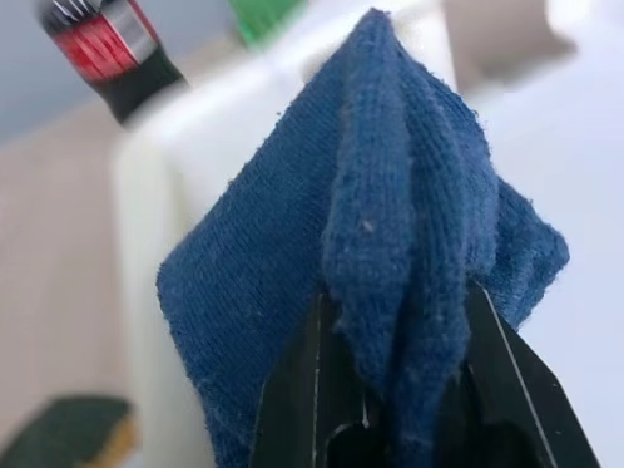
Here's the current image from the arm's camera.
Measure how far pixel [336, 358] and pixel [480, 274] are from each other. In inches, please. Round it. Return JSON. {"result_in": 2}
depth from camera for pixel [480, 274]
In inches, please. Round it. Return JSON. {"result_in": 4}
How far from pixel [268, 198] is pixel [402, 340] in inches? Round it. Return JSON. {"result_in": 2}
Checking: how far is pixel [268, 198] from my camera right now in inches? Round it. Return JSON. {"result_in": 4}
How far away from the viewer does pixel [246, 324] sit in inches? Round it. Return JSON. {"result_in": 4}
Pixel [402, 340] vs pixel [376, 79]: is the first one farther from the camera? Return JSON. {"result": false}
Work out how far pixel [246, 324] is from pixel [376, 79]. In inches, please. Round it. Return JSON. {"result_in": 2}
